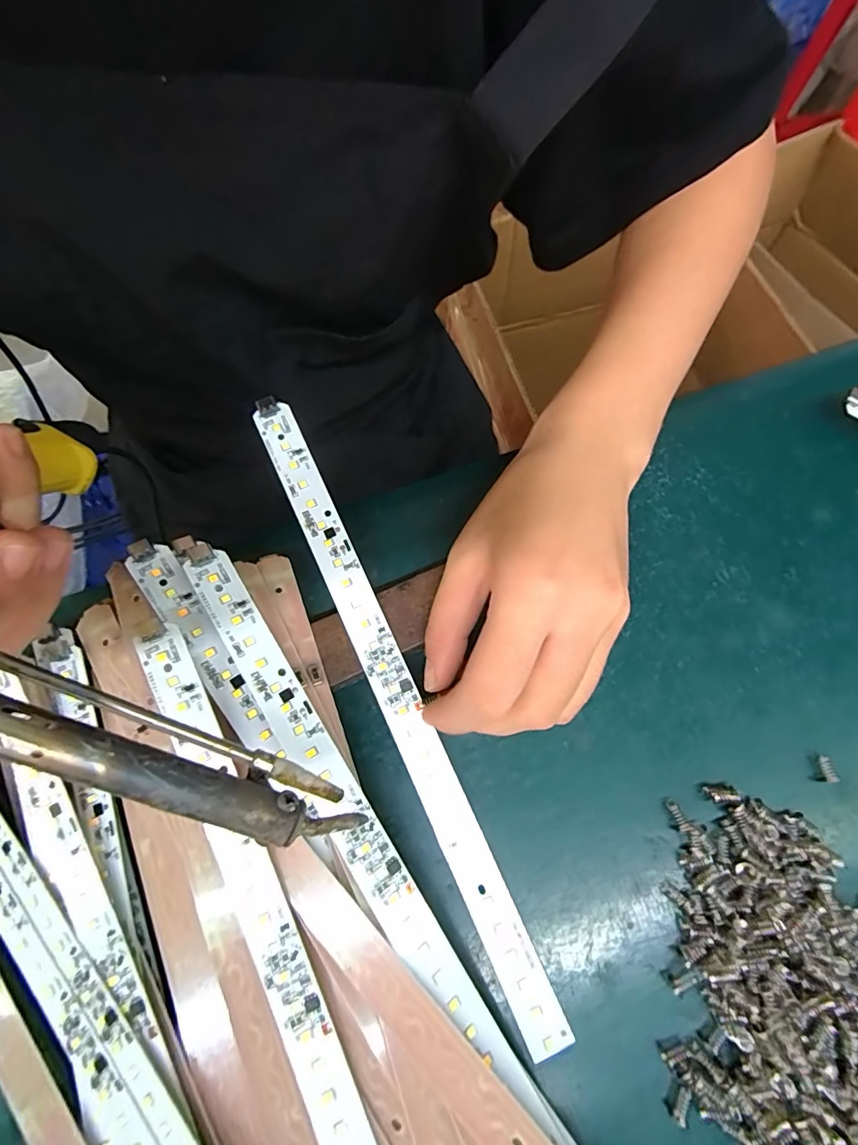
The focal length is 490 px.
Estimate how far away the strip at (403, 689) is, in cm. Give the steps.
Endpoints: (264, 399), (558, 1055)
True span ≈ 30.1 cm
Span in the image = √((558 - 264)² + (1055 - 399)²) = 719 px
Distance from the camera = focal length · true span / span in the image = 490 · 30.1 / 719 = 20.5 cm
